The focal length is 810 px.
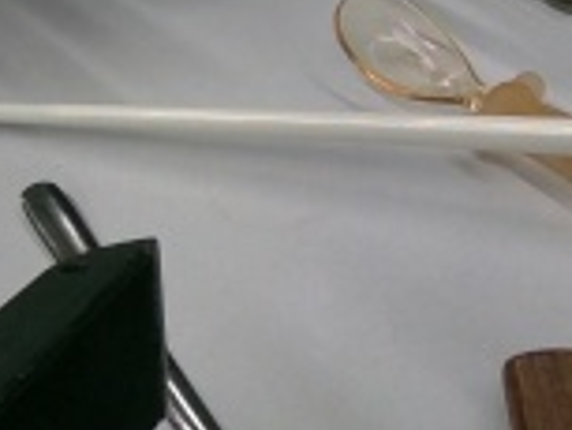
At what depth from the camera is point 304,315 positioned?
0.562 feet

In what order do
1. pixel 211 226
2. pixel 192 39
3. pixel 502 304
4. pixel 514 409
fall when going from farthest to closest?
pixel 192 39
pixel 211 226
pixel 502 304
pixel 514 409

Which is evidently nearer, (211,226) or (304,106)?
(211,226)

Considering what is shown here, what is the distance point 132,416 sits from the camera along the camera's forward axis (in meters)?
0.087

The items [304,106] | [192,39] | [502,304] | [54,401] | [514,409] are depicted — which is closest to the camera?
[54,401]

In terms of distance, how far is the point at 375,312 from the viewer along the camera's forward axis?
169mm

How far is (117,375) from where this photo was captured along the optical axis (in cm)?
8.3

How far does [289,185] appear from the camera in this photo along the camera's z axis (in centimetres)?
19.9

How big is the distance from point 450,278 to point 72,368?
109mm

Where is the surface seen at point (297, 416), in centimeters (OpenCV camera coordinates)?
(0.3, 3.9, 15.6)

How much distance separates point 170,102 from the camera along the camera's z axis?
0.229 m

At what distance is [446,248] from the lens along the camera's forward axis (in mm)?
176

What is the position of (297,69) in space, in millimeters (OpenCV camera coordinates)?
(4, -41, 230)

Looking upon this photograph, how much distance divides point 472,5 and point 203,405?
143mm

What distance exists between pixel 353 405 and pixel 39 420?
9.3 centimetres

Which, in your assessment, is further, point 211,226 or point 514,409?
point 211,226

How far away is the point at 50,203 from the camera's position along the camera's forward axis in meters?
0.209

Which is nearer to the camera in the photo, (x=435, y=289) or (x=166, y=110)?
(x=435, y=289)

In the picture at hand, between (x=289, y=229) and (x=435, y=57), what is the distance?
7.1cm

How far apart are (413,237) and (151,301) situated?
0.323 ft

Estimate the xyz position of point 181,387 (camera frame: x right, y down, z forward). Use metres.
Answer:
(-0.020, 0.034, 0.165)

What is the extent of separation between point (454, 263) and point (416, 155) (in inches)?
1.40

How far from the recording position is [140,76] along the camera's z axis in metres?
0.239
